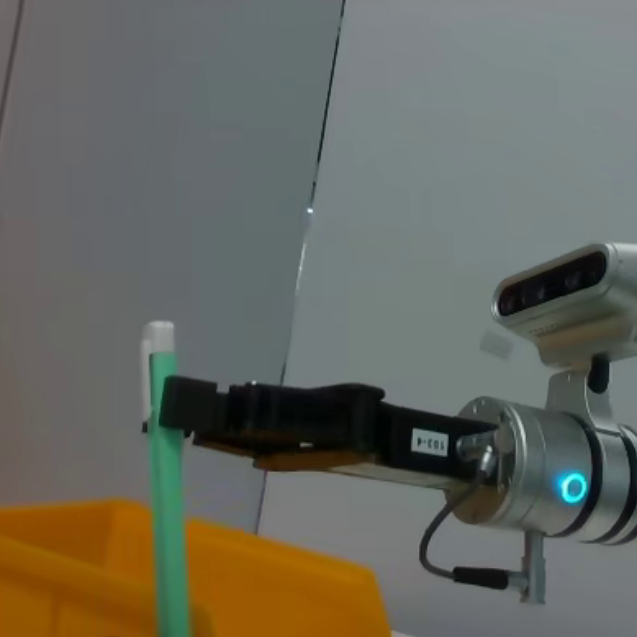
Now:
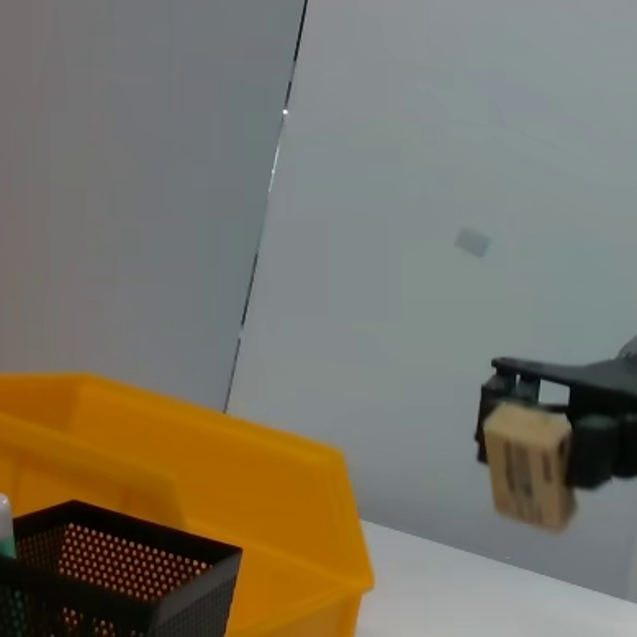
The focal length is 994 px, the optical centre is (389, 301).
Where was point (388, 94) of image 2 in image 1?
[405, 207]
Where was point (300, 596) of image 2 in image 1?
out of view
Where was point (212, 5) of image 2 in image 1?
[232, 136]
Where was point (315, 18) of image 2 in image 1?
[331, 140]
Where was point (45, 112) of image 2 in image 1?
[76, 248]
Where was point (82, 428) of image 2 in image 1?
[117, 556]
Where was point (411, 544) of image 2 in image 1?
out of view
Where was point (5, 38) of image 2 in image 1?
[39, 183]
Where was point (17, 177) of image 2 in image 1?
[51, 312]
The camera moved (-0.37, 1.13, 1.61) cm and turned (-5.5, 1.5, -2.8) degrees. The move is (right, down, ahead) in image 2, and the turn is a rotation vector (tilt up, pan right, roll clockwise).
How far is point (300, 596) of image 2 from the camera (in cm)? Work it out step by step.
In image 1: out of view, so can't triangulate
Depth ~ 51.3 cm
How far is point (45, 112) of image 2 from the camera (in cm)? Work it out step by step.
In image 1: (76, 248)
Lens distortion: small
Without the rotation = (76, 248) rotated by (5.5, -1.5, 2.8) degrees = (49, 134)
Disparity in y = 134 - 112 = 22 px
Pixels from centre = 134 - 301 = -167 px
Depth = (focal length * move down - pixels from centre * move ahead) / disparity = (994 * 1.13 - (-167) * 1.61) / 22 = (1123.22 - (-268.87)) / 22 = 1392.09 / 22 = 63.3 cm
